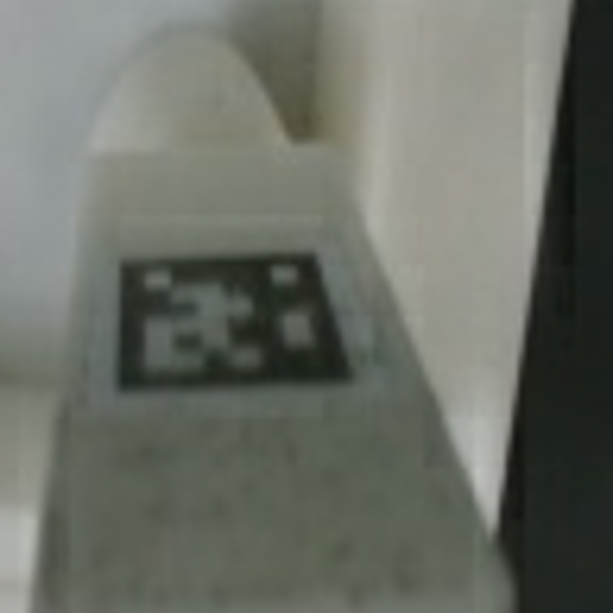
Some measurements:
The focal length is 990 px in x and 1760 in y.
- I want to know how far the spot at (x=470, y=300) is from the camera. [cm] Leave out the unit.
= 14.5
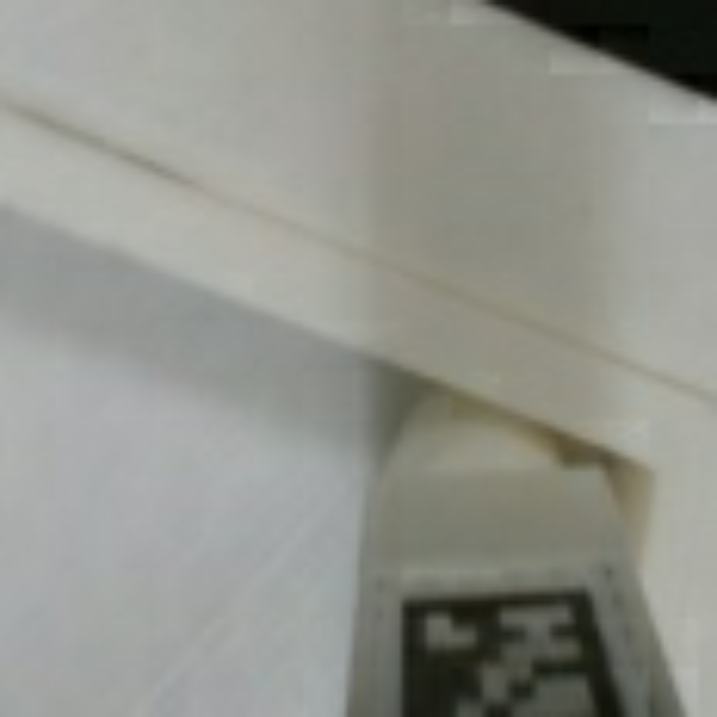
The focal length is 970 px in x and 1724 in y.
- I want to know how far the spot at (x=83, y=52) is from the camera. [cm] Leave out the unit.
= 12.5
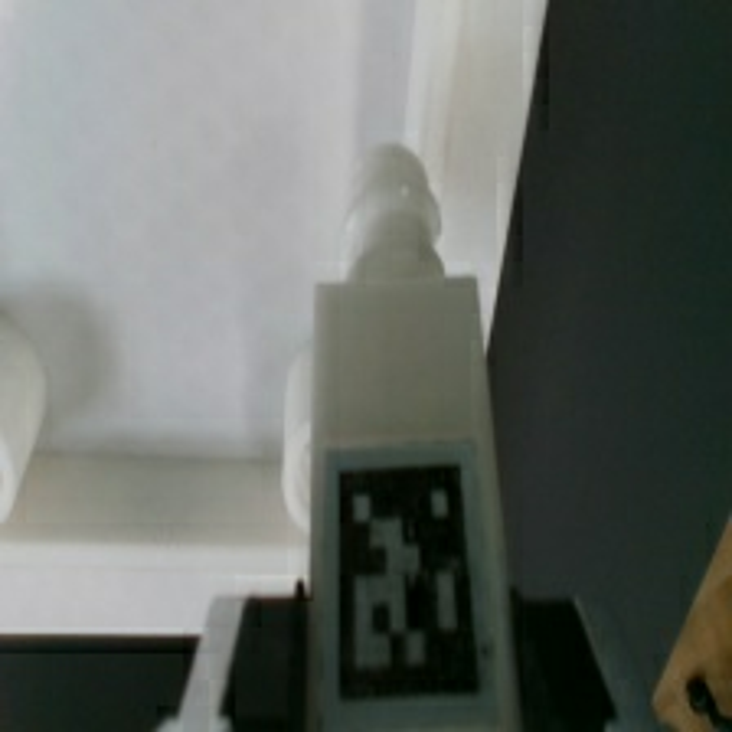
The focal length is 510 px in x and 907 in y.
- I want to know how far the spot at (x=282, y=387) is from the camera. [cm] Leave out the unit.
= 18.9
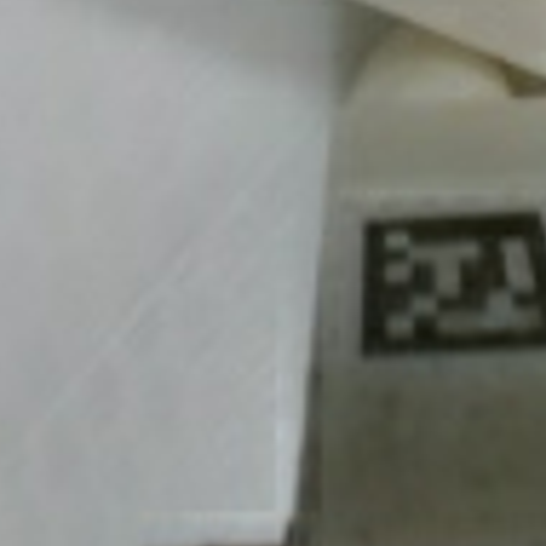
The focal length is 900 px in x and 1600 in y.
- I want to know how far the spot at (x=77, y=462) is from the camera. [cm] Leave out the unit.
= 16.8
